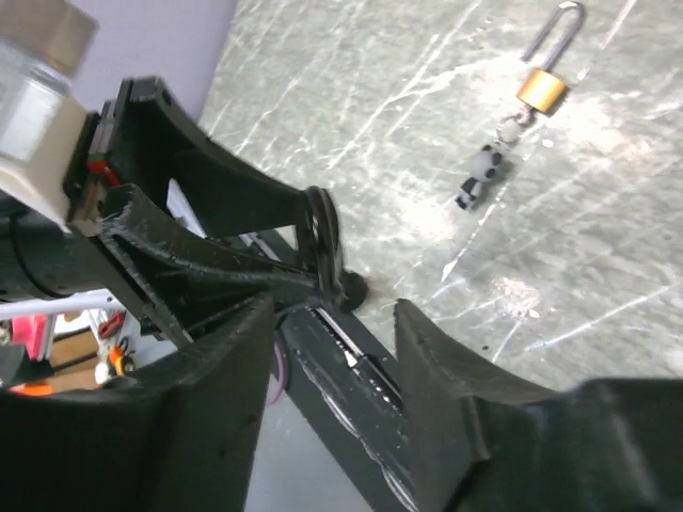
Input: For this image, determine the depth of the spot at [187, 489].
A: 116 mm B: 73 mm C: 185 mm
Output: B
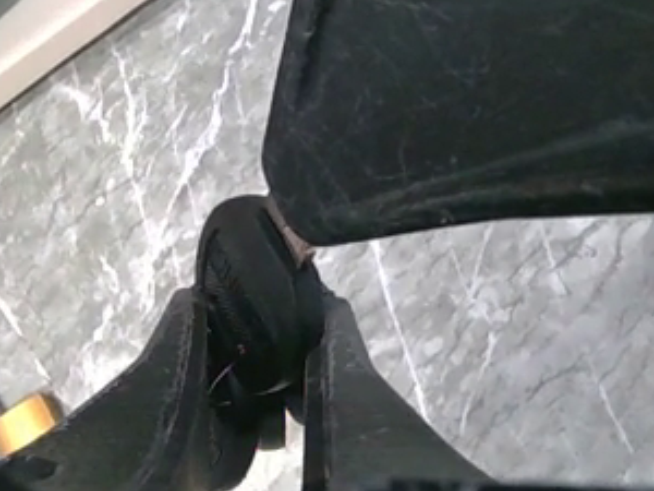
Input: For this image, determine the depth of the spot at [66, 33].
A: 577 mm B: 412 mm
Output: B
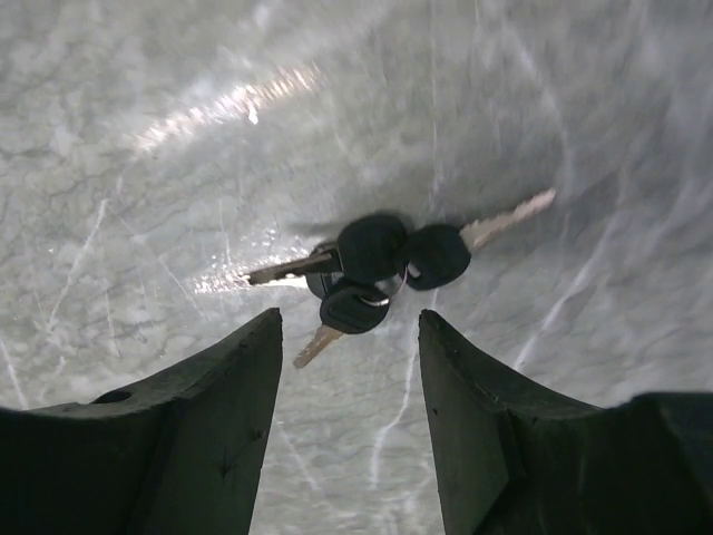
Input: For this image, determine the depth of the spot at [96, 37].
A: 165 mm B: 312 mm C: 589 mm D: 88 mm
Output: A
